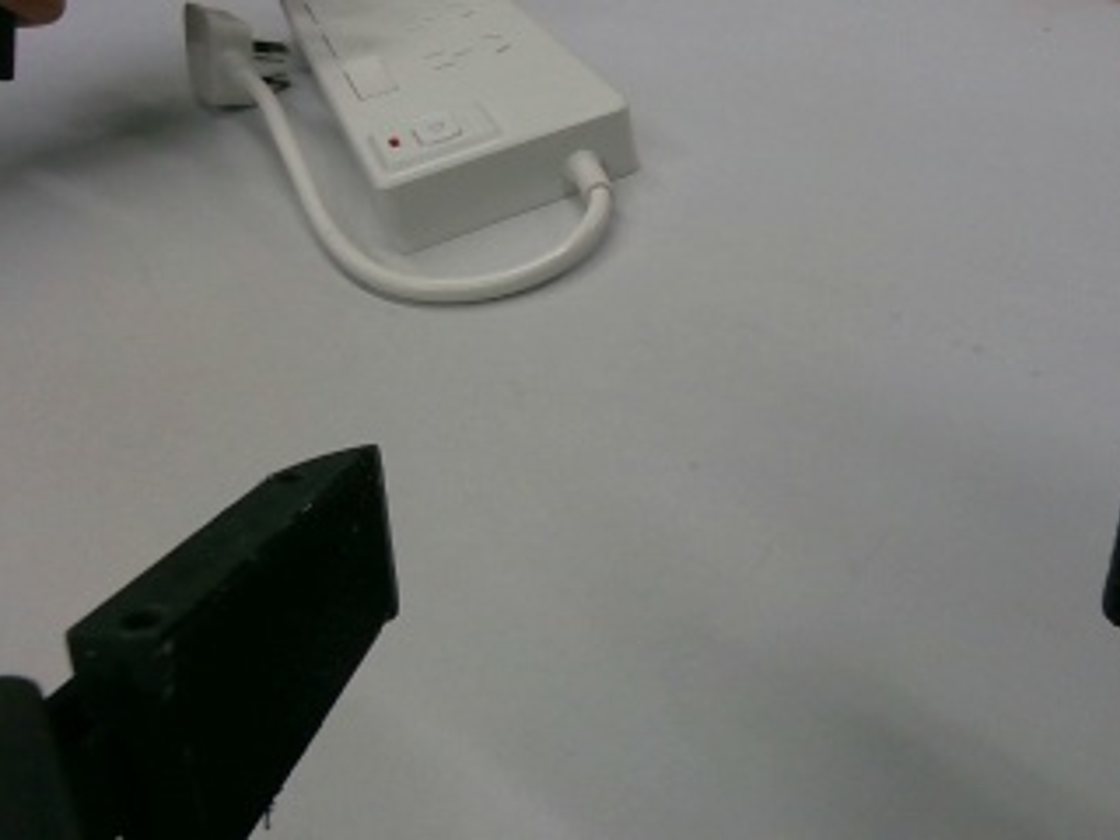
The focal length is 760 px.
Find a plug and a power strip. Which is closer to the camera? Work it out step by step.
Plug: pixel (222, 47), depth ≈ 30.7 cm
Power strip: pixel (470, 106), depth ≈ 25.4 cm
Comparison: 25.4 < 30.7
Closer to the camera: power strip
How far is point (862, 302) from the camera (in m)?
0.208
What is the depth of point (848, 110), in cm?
28.0
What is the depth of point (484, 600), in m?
0.157
